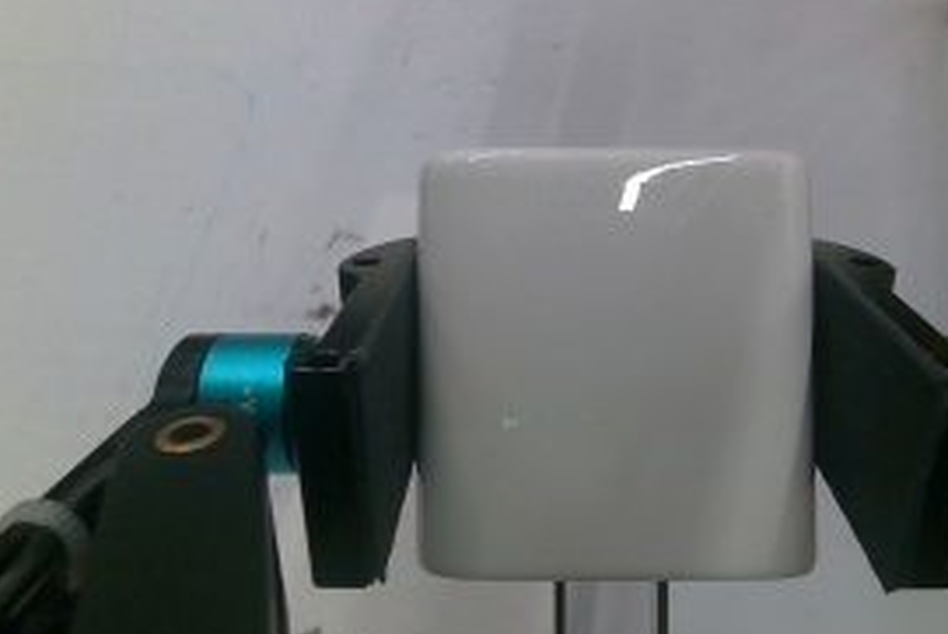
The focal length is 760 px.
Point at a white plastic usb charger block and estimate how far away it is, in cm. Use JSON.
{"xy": [617, 260], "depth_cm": 8.3}
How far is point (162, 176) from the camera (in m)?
0.332
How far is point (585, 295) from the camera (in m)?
0.082
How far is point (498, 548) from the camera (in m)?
0.089
